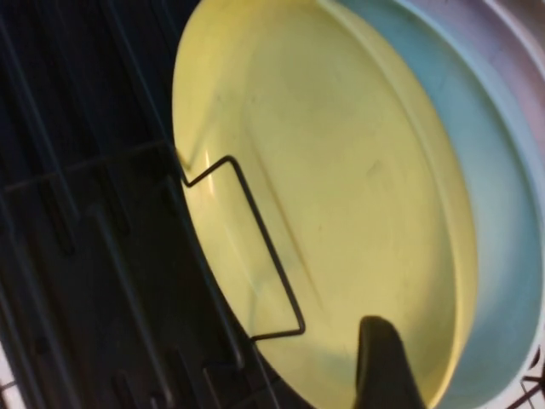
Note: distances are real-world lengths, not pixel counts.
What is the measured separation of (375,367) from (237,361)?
9.37 inches

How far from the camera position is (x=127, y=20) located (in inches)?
12.90

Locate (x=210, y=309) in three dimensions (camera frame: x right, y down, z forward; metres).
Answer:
(-0.034, 0.061, 0.315)

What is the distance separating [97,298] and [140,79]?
0.137 m

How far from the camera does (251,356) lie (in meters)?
0.318

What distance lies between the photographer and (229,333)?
1.039ft

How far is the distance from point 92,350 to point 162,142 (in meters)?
0.129

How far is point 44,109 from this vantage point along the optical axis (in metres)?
0.298

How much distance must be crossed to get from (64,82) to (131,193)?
0.076 meters

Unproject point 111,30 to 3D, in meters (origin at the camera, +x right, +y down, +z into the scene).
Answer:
(-0.096, -0.112, 0.322)

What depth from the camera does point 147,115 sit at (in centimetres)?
32.2

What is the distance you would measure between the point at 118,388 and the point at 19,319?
0.065 meters

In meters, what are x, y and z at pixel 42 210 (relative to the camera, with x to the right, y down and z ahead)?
(-0.124, 0.000, 0.288)

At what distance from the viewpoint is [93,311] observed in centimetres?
29.0

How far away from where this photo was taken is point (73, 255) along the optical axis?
11.45 inches

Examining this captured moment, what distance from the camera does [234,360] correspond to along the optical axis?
0.315 meters

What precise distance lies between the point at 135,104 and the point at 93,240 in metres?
0.088

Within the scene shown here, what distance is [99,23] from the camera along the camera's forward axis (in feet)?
1.051
